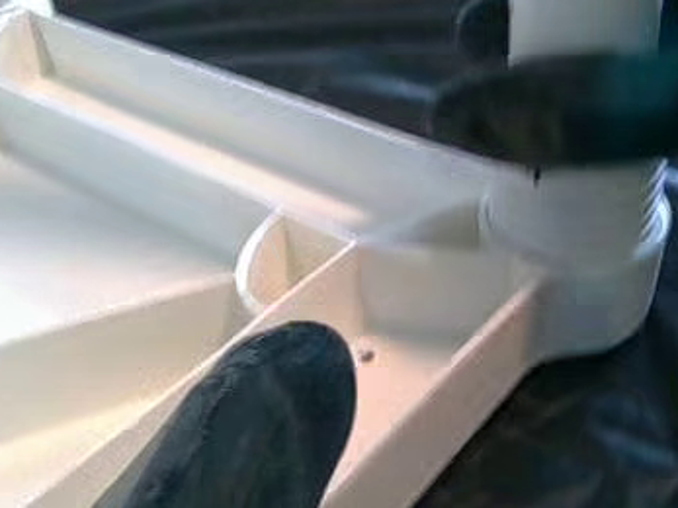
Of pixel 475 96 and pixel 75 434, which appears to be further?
pixel 75 434

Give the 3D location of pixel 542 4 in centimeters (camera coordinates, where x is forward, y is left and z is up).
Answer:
(17.4, -4.5, 5.6)

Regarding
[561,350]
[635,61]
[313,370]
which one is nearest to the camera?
[313,370]

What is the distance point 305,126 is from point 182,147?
6.8 centimetres

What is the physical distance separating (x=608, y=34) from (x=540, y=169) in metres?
0.034

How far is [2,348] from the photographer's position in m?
0.221

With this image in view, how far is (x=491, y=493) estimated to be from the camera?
0.193 metres

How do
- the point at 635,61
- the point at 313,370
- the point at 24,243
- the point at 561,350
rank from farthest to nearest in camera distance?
1. the point at 24,243
2. the point at 561,350
3. the point at 635,61
4. the point at 313,370

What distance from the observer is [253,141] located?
313 mm

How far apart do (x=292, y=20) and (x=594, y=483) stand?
0.317 metres

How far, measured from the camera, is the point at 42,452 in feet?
0.740

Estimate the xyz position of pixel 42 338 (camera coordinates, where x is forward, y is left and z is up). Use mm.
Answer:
(223, 77, -23)

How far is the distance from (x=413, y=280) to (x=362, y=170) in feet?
0.205

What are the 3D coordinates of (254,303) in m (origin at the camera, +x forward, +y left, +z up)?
(0.229, 0.023, -0.014)

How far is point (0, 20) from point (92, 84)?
0.198 feet

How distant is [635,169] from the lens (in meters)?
0.193

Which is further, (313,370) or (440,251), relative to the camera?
(440,251)

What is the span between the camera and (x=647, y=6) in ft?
0.554

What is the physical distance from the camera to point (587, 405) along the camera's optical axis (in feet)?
0.677

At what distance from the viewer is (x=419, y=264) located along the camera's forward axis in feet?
0.738

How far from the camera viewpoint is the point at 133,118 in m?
0.356

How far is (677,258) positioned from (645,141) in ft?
0.284

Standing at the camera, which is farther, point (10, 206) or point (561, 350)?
point (10, 206)
